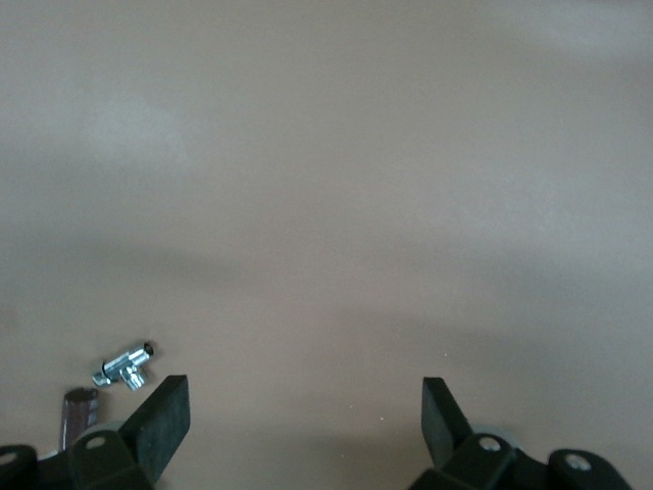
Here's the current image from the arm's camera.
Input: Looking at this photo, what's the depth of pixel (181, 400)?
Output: ~14.5cm
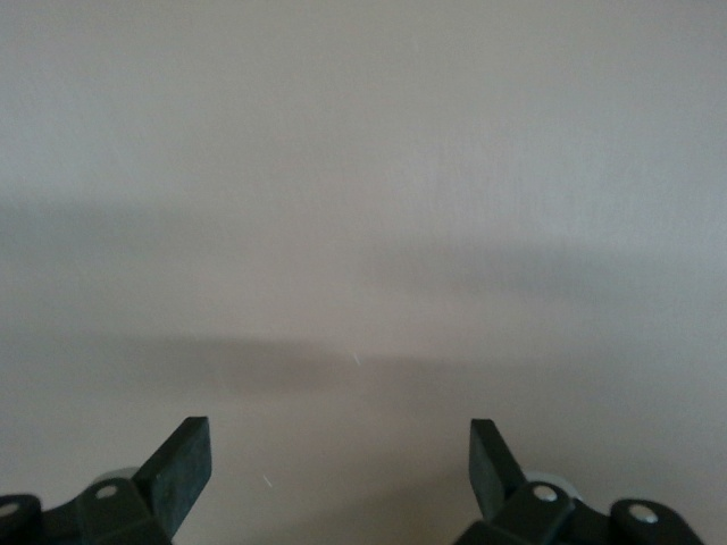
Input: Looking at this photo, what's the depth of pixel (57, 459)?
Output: ~25.5cm
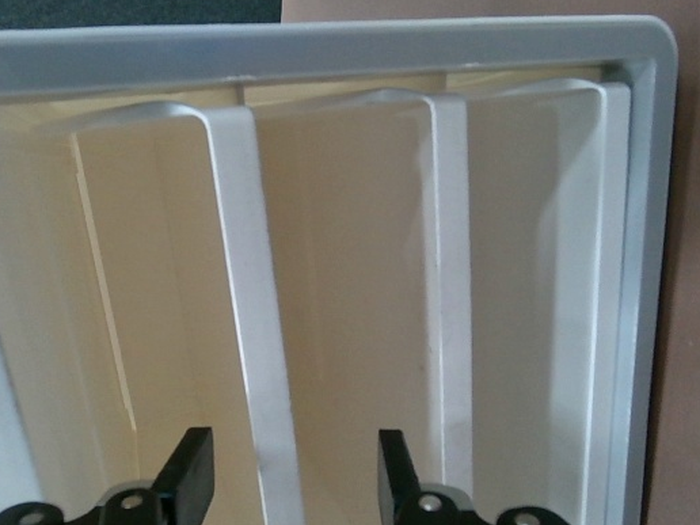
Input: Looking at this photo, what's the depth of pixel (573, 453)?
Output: ~22.7cm
